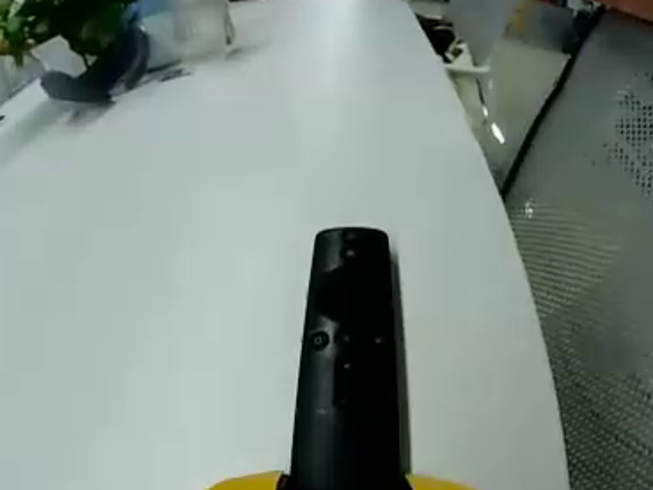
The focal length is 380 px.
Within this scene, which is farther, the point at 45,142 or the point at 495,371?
the point at 45,142

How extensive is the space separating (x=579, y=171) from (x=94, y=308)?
0.29 m

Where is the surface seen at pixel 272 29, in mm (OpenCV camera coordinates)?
(-110, -424, 644)

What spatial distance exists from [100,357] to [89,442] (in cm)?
4.5

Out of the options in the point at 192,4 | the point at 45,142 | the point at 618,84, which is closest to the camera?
the point at 618,84

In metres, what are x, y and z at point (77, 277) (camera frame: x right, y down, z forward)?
(-0.159, 0.016, 0.200)

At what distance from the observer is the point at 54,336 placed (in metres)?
0.17

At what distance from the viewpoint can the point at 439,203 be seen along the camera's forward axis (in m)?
0.23

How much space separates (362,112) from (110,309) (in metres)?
0.26

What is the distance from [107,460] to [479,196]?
0.26 metres

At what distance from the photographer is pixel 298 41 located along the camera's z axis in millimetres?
545

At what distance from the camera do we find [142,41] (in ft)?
1.48

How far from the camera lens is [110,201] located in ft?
0.84

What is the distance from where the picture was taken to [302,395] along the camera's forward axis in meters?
0.12

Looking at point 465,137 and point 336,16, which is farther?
point 336,16

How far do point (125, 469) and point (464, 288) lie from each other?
17.9 cm

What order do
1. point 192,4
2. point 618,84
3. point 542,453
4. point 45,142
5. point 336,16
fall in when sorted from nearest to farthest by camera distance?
1. point 542,453
2. point 618,84
3. point 45,142
4. point 192,4
5. point 336,16

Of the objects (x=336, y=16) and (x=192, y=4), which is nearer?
(x=192, y=4)

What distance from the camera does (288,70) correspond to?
0.43 m

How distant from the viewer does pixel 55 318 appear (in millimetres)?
177

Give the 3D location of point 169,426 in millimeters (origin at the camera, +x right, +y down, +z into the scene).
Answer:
(-67, 74, 134)

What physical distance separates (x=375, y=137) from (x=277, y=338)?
7.44 inches

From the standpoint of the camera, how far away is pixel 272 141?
0.960 feet
